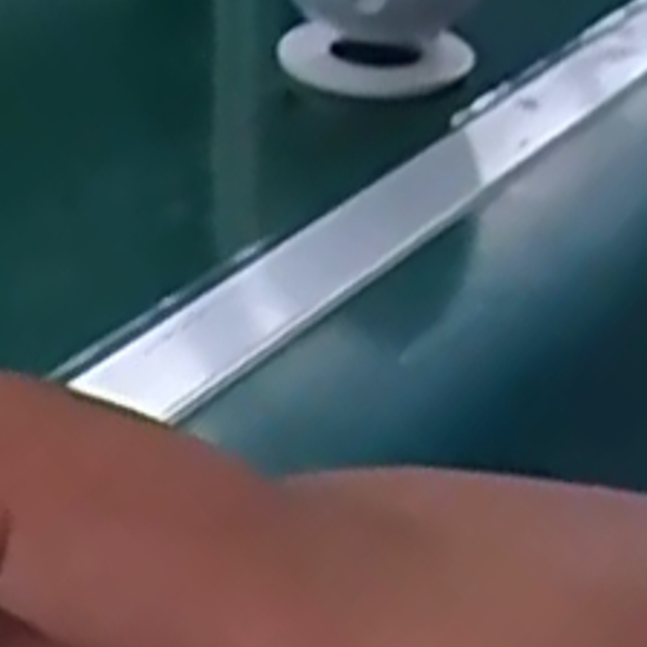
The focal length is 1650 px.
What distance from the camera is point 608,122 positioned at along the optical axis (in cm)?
71.3

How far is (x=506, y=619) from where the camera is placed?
0.133 meters

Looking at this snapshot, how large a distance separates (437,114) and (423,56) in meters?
0.028

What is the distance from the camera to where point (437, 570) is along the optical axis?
13.7cm

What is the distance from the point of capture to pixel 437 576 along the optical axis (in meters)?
0.136

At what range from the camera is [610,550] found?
0.458ft

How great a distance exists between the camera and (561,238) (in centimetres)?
62.8

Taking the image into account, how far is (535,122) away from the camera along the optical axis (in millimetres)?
757

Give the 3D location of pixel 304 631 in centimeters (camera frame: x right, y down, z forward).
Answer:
(-0.1, 2.4, 13.0)

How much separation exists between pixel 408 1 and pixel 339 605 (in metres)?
0.613

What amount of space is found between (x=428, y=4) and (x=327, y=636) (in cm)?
62.1

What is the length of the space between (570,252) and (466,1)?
17.1 centimetres

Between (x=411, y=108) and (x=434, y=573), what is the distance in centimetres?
68.2

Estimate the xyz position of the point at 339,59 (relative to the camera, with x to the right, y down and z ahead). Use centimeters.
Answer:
(0.7, -11.9, 76.8)

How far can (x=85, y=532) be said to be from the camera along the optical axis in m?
0.126

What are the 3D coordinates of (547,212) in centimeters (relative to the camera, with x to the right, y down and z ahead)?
(8.7, -4.3, 65.6)

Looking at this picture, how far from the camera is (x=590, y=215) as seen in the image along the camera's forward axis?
64.3 centimetres
